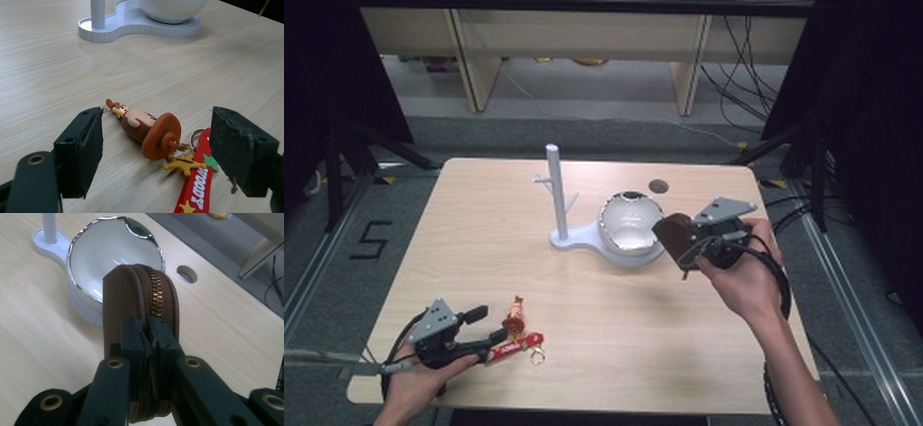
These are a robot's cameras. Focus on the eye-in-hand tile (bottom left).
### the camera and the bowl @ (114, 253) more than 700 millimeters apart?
No.

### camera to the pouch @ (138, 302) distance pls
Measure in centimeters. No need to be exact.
About 12 centimeters from the camera.

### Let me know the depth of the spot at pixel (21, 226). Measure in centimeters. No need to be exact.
33 centimeters.

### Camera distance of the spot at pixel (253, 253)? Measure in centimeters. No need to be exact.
The depth is 181 centimeters.

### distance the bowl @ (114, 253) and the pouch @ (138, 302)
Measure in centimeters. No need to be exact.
Just about 20 centimeters.

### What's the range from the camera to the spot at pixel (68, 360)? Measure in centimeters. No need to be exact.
Estimated at 26 centimeters.

